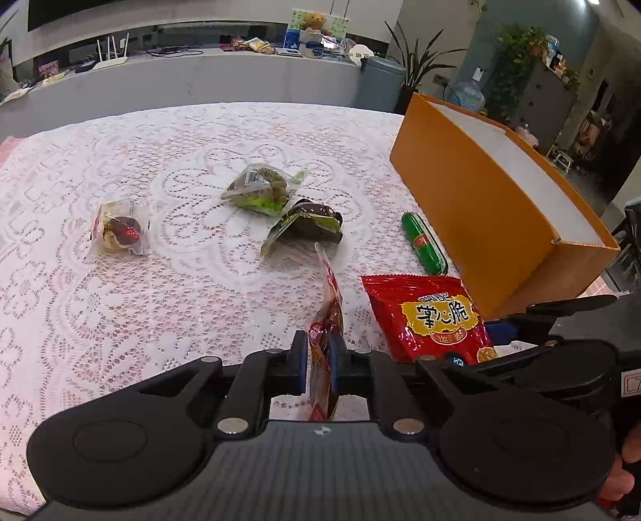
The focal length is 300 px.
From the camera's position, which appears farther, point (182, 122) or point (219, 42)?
point (219, 42)

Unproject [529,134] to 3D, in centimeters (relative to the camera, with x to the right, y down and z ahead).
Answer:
(199.0, -128.8, 215.5)

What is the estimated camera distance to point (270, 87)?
1.500 metres

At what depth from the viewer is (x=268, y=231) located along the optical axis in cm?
28.5

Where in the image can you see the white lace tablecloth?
(180, 288)

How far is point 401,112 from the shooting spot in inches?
76.52

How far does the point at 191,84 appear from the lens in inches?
51.21

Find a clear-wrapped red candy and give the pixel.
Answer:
(118,234)

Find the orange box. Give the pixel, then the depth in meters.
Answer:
[480, 208], 0.268 meters

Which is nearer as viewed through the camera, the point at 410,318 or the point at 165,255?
the point at 410,318

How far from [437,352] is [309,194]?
0.748ft

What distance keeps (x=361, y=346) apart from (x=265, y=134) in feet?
1.148

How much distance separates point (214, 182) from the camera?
1.041 ft

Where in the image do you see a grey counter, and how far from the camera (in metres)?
(192, 80), 1.285 metres

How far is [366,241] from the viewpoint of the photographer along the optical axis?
1.007ft

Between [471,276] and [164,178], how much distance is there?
14.23 inches

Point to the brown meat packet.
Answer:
(326,320)

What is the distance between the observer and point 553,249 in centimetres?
18.8

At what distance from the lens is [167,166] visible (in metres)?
0.326

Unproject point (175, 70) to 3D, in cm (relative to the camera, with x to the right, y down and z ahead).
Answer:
(-77.9, -105.2, 120.0)

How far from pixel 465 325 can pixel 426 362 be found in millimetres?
124

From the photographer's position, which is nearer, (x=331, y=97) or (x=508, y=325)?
(x=508, y=325)
